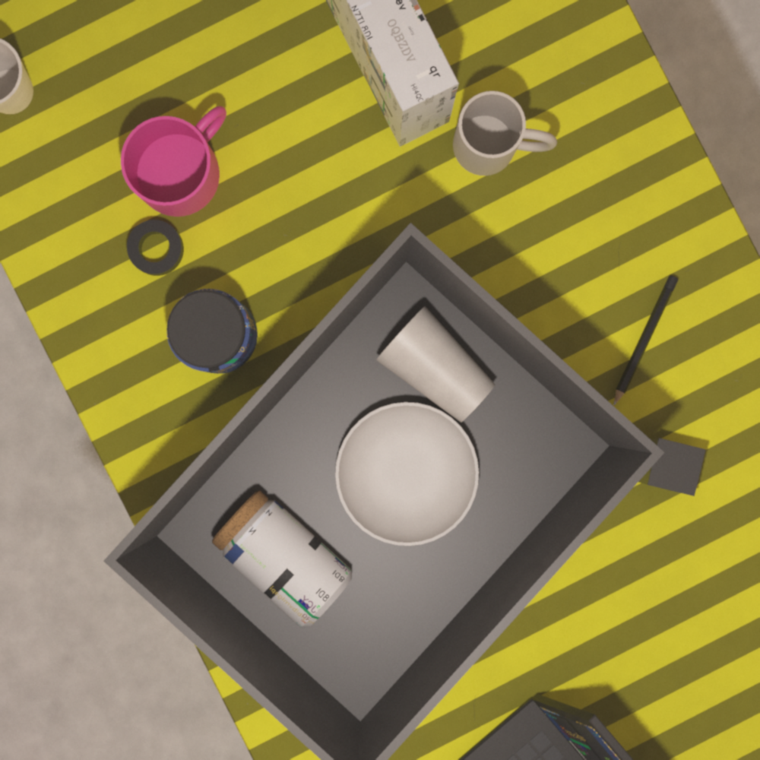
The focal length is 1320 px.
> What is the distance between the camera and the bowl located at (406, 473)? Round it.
1.4 m.
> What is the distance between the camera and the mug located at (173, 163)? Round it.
1.4 m.
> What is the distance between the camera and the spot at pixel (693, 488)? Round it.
1.3 m.
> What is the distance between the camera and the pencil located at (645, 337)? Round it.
1.4 m.
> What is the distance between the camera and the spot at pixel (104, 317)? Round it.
1.4 m.
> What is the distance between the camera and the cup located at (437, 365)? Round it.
1.3 m.
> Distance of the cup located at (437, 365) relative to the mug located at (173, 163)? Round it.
0.4 m.
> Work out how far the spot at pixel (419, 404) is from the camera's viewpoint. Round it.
1.3 m.
